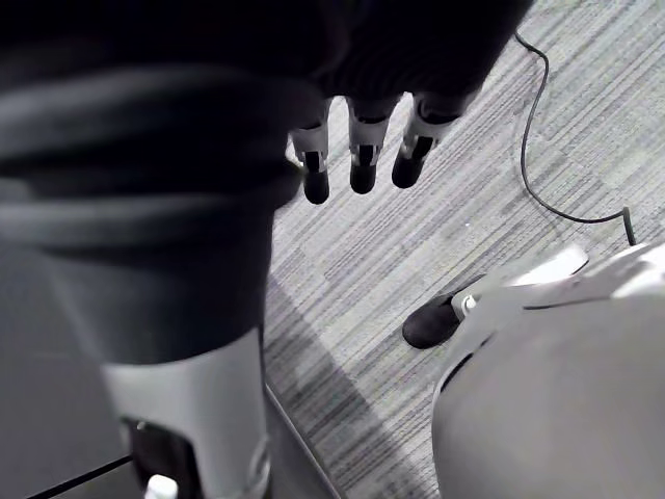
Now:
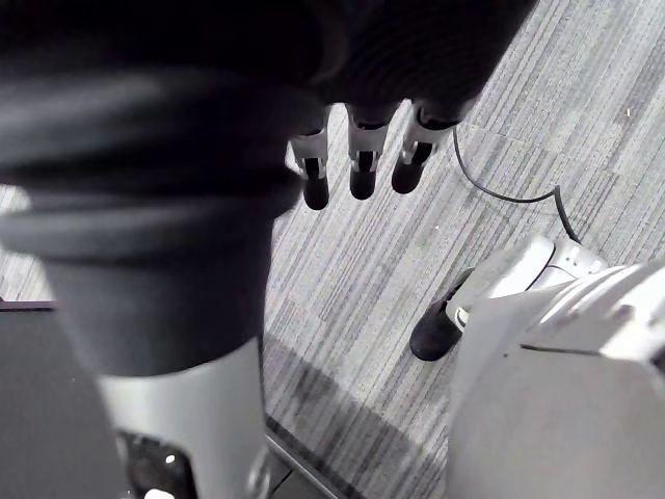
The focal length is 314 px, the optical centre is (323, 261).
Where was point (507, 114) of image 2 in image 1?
[576, 134]
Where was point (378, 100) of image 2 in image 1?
on the gripper
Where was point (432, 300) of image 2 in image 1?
[438, 293]
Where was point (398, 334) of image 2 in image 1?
[394, 314]
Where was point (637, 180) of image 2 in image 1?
out of view
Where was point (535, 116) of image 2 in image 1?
[603, 145]
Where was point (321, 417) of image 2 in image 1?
[297, 367]
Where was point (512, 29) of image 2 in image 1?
on the gripper
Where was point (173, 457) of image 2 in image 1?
moved
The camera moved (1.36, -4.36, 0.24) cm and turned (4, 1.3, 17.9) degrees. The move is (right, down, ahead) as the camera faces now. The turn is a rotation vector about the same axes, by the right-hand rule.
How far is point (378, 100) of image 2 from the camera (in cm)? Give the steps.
Match in image 1: it moves with the camera, so can't triangulate
Depth ~ 7.1 cm
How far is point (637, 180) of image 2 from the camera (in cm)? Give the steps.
Match in image 1: out of view, so can't triangulate
Depth ~ 55.8 cm
